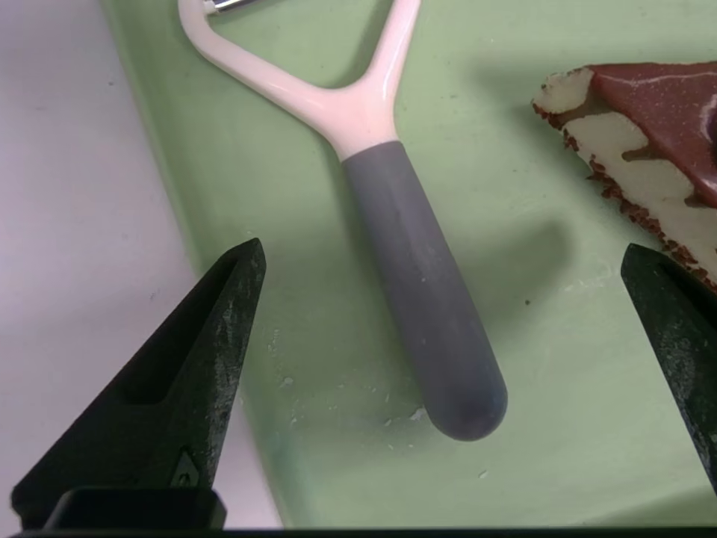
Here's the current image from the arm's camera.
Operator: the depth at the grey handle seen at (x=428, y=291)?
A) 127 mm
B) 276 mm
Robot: A) 127 mm
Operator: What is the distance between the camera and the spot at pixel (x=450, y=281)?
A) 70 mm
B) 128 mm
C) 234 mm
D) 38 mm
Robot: B) 128 mm
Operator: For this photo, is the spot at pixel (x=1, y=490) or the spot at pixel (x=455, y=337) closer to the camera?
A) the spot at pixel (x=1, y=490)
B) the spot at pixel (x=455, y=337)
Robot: B) the spot at pixel (x=455, y=337)
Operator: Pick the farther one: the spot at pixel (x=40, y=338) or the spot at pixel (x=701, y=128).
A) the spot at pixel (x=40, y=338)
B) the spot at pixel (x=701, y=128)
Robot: A) the spot at pixel (x=40, y=338)
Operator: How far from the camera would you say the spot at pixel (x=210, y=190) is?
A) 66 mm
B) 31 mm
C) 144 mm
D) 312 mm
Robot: C) 144 mm
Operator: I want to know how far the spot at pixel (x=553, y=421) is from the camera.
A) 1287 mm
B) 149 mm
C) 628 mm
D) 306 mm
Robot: B) 149 mm
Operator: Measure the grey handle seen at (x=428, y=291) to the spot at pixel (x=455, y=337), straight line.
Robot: 14 mm
